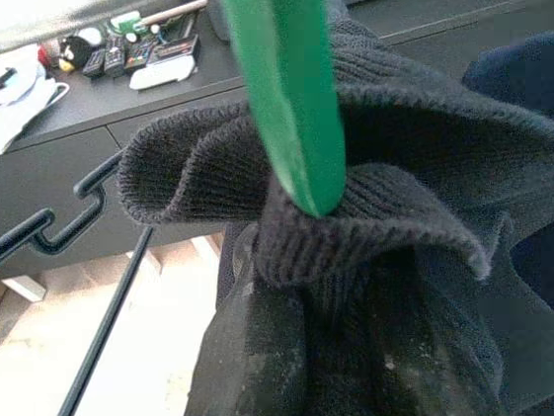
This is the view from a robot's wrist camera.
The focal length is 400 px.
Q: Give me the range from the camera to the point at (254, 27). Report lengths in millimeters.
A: about 58 millimeters
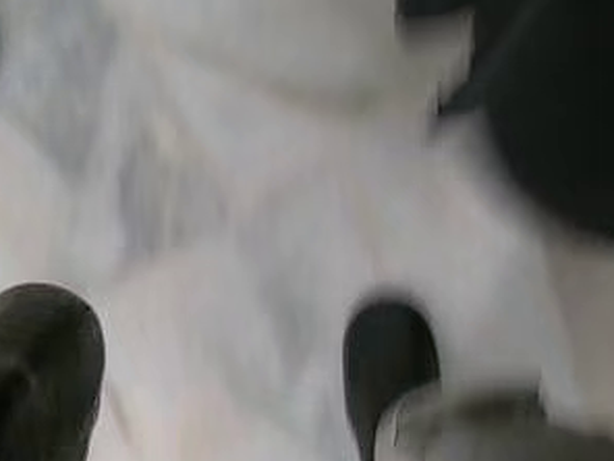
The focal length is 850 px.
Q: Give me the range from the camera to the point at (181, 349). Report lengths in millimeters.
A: about 595 millimeters
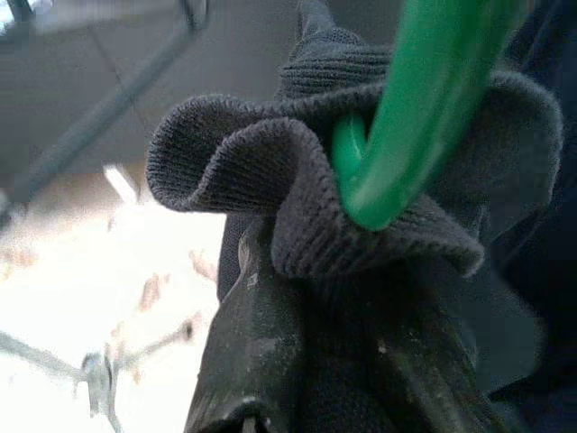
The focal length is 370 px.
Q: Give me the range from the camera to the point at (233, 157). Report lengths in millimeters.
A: about 61 millimeters
